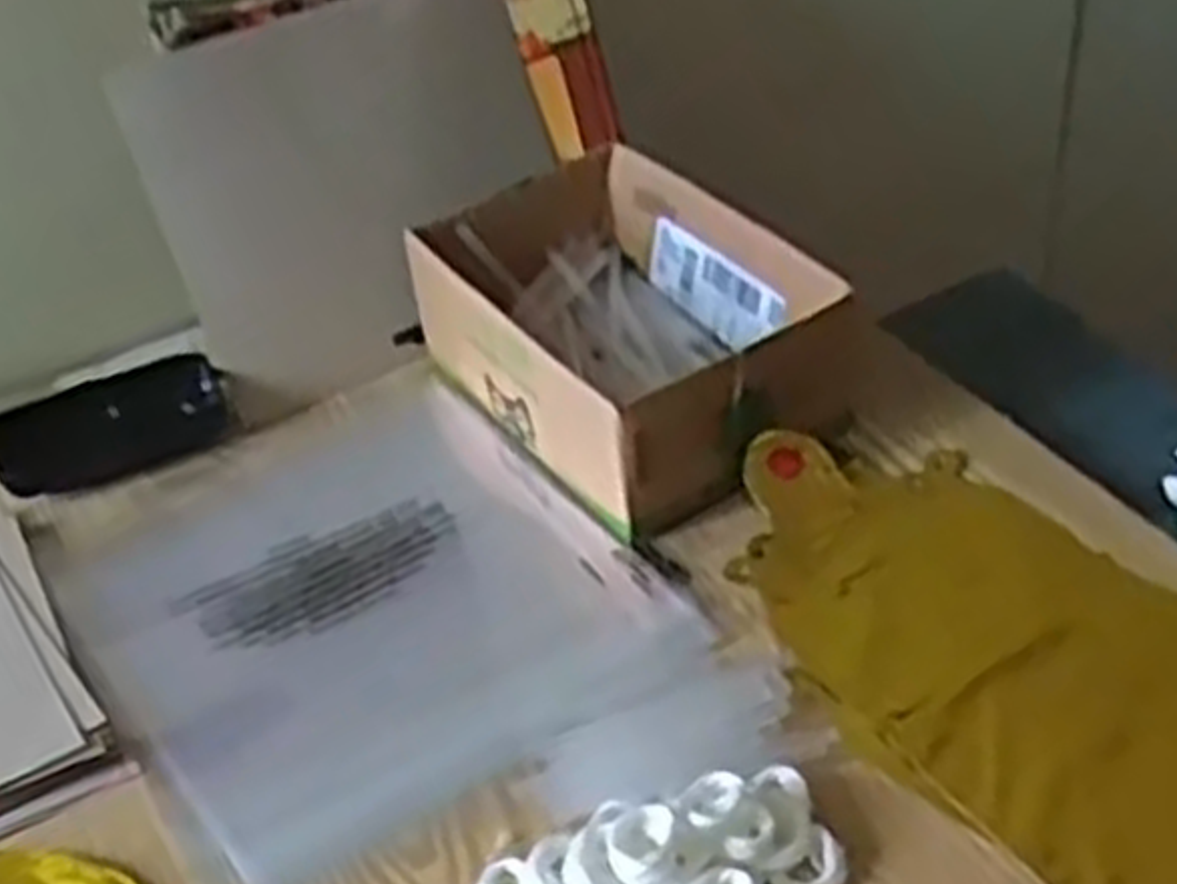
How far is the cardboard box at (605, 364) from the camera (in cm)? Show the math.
Endpoints: (409, 230), (710, 506)
Real size ≈ 18.7 cm
Apparent size = √((710 - 409)² + (506 - 230)²) = 408 px
Focal length ≈ 1530 px
Distance = focal length · real size / apparent size = 1530 · 18.7 / 408 = 70.1 cm
